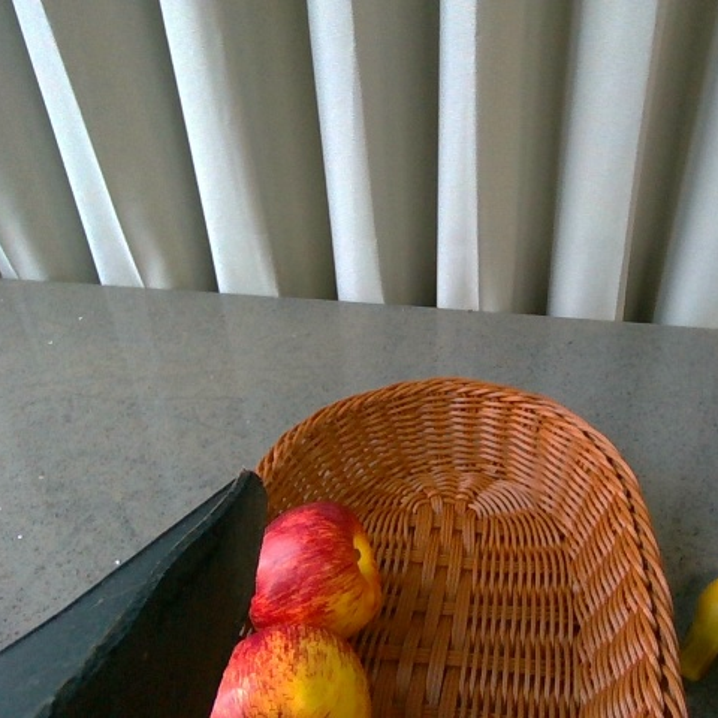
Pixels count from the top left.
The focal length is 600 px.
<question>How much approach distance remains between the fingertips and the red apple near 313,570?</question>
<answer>About 117 millimeters.</answer>
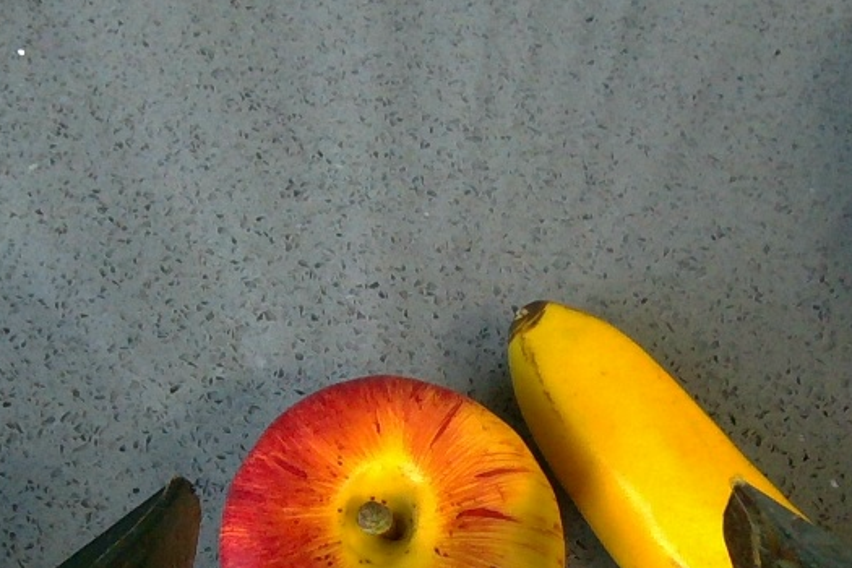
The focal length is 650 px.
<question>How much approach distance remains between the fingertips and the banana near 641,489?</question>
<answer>About 36 millimeters.</answer>
